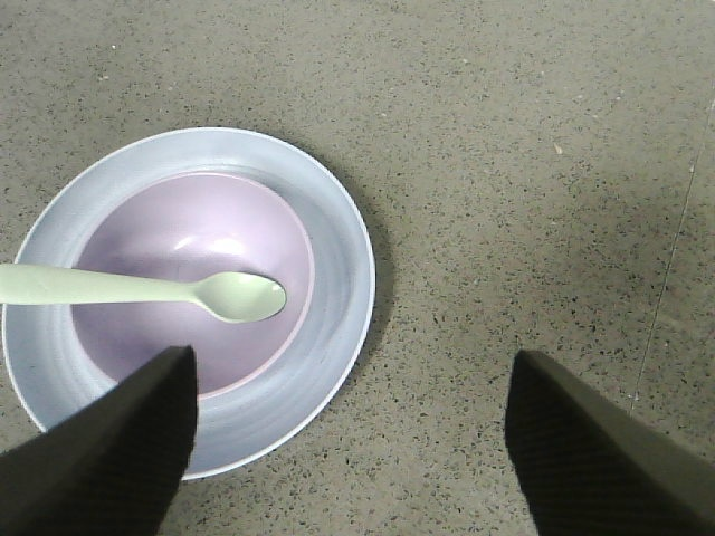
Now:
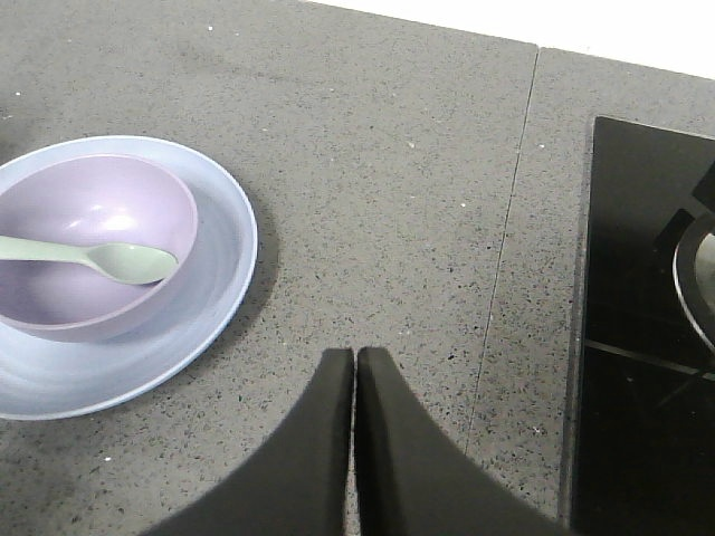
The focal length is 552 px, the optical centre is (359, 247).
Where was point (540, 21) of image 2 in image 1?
out of view
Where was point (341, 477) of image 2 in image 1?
on the gripper
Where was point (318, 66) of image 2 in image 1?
[449, 26]
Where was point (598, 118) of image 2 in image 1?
out of view
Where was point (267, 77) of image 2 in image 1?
[387, 39]
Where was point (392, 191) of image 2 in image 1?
[528, 213]
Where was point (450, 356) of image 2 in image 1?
hidden
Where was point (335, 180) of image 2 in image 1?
[461, 191]
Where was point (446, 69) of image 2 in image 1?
[607, 39]
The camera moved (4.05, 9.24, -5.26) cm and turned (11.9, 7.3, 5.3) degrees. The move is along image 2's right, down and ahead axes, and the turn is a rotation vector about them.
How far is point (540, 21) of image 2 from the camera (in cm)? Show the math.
Same point in image 1: out of view, so can't triangulate
Depth ≈ 57.7 cm
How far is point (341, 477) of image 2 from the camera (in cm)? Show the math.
Same point in image 1: it moves with the camera, so can't triangulate
Depth ≈ 7.2 cm
